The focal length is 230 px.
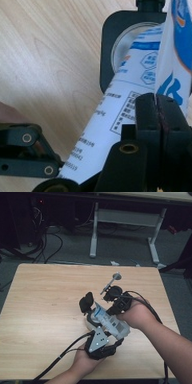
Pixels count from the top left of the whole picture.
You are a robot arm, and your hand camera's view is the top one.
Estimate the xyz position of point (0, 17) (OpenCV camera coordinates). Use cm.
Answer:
(-10.6, -9.0, 28.4)

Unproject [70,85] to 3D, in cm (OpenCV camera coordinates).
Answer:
(-2.7, -1.2, 26.7)

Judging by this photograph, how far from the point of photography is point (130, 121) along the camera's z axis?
11.9cm

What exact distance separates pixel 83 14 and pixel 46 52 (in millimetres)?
61

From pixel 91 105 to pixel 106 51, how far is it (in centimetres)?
9.6

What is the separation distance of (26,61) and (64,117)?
0.076m

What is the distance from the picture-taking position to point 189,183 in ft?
0.222

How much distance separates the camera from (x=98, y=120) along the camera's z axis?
0.432ft

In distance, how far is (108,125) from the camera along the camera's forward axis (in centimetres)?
12.5

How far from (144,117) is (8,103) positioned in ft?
0.739

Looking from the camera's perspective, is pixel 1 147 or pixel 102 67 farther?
pixel 102 67

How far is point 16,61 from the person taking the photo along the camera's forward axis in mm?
279

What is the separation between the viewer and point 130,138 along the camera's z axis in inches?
3.56

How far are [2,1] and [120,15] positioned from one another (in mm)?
169

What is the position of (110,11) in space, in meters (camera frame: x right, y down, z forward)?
(0.017, -0.096, 0.263)

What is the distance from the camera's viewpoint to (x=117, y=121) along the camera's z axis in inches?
4.82

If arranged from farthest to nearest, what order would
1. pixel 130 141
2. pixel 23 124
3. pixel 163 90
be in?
pixel 23 124, pixel 163 90, pixel 130 141

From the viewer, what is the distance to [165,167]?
7.6cm

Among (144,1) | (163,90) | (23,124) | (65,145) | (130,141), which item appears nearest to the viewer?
(130,141)

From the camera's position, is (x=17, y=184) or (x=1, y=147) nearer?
(x=1, y=147)

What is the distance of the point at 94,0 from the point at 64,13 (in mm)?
37

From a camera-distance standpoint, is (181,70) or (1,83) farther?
(1,83)

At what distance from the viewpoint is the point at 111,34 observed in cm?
17.8
